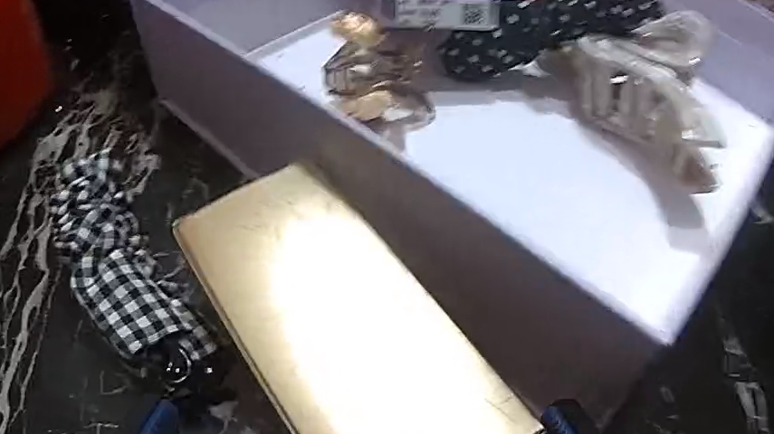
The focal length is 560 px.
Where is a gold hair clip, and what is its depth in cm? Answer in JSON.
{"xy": [374, 78], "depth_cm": 20.9}
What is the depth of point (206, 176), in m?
0.210
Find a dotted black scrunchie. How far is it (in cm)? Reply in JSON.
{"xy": [546, 32], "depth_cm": 21.0}
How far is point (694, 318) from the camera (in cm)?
16.6
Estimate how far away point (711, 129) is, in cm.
16.2
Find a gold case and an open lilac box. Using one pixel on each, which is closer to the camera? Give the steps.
Gold case: at (356, 357), depth ≈ 12.2 cm
Open lilac box: at (673, 262), depth ≈ 17.7 cm
Depths: 12.2 < 17.7
Closer: gold case
